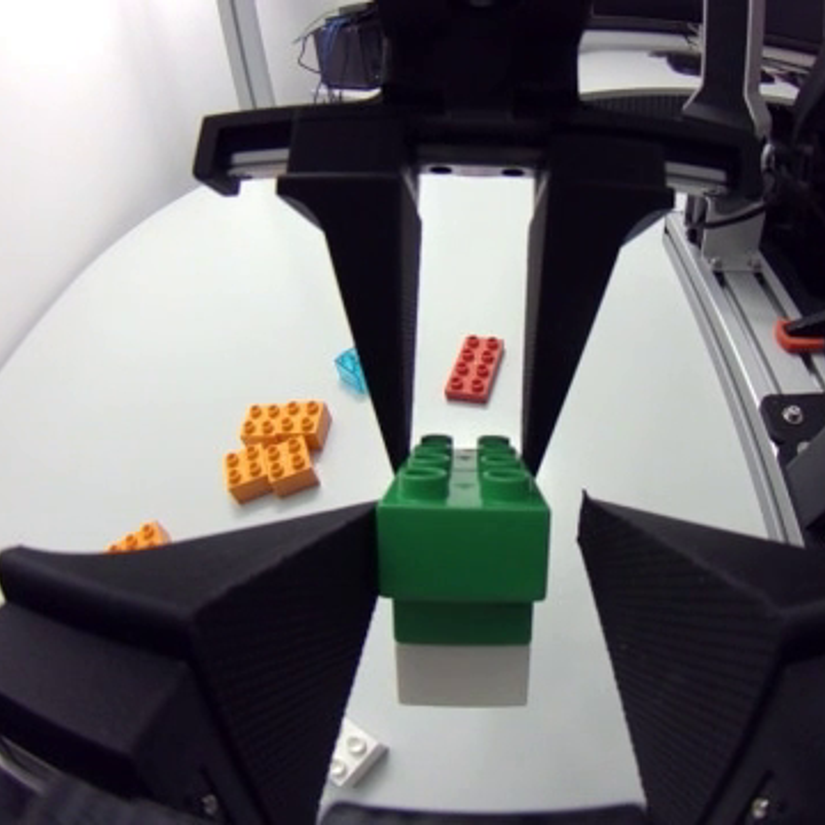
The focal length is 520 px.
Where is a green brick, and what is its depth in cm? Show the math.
Location: (464, 514)
Edges: (376, 519), (548, 519)
Apparent span = 548 - 376 = 172 px
Real span ≈ 3.0 cm
Distance = focal length * real span / apparent span = 520 * 3.0 / 172 = 9.1 cm
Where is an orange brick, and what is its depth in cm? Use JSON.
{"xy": [289, 466], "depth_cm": 32.8}
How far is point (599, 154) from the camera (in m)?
0.115
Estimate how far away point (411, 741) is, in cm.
21.4
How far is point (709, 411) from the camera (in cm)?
35.5
